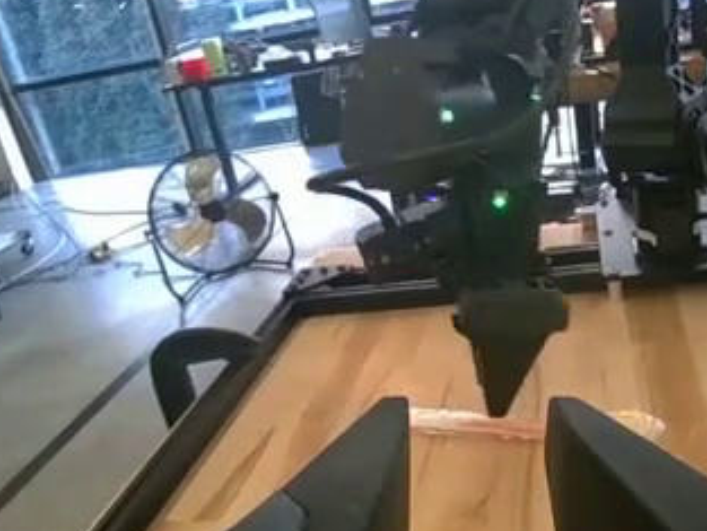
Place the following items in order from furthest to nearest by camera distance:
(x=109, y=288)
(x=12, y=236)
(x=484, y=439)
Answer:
(x=12, y=236) → (x=109, y=288) → (x=484, y=439)

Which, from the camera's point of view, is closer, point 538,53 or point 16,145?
point 538,53

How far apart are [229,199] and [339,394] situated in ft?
9.769

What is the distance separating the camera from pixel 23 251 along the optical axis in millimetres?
4345

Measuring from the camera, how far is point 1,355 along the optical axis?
330.0 centimetres

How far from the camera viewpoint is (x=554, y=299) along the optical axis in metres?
0.370

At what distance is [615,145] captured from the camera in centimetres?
60.1

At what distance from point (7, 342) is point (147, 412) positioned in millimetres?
1258

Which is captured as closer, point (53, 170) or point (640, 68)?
point (640, 68)

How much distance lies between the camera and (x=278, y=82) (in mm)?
4557

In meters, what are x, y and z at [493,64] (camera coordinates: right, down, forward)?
(0.077, -0.109, 0.397)

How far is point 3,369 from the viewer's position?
315.7 centimetres

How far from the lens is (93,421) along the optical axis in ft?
8.341

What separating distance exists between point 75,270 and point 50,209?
0.767m

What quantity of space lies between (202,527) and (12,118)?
5249 millimetres

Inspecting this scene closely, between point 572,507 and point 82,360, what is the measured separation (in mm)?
3184

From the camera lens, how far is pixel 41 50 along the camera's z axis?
16.250 ft

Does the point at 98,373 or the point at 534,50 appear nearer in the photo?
the point at 534,50

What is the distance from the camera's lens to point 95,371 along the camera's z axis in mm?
2925

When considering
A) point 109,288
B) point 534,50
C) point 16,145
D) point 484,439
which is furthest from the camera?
point 16,145

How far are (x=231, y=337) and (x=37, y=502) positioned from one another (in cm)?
180.6

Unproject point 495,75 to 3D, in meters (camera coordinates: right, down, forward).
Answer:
(0.079, -0.104, 0.399)

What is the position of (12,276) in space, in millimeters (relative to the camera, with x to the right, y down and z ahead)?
(-1866, 66, 4207)
